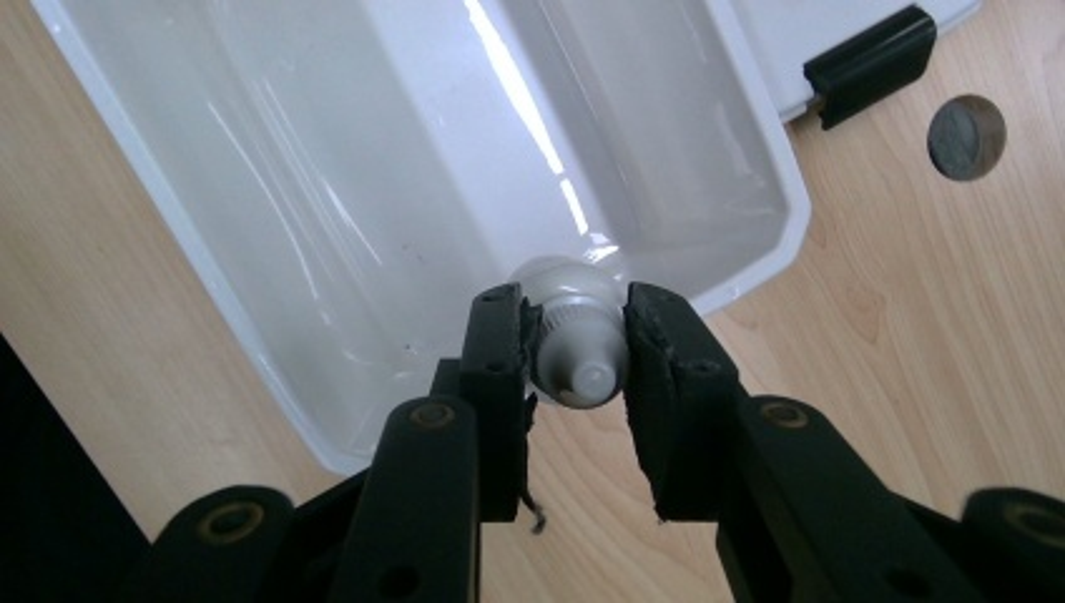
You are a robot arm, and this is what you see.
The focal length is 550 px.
[request] Quick check: width of the dark round disc? Round it.
[reply] Roughly 5 centimeters.
[request] I need to know which of the white light bulb and the dark round disc is farther from the camera.
[reply] The dark round disc.
